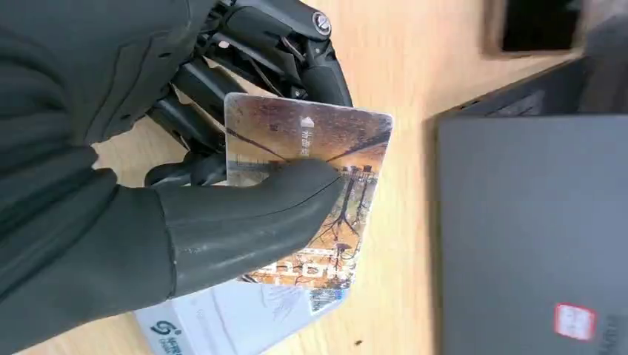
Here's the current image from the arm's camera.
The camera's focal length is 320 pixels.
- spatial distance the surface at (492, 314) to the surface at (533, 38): 25.9cm.
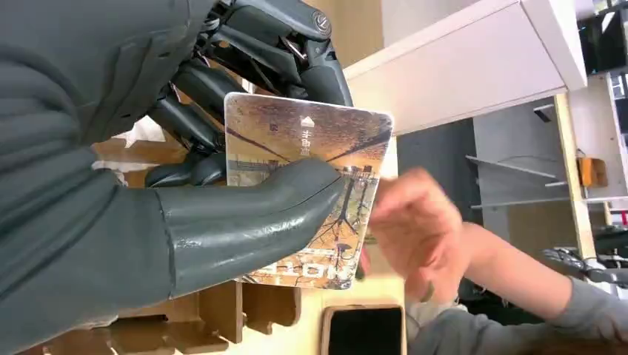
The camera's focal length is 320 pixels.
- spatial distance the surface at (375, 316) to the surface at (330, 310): 8.7cm.
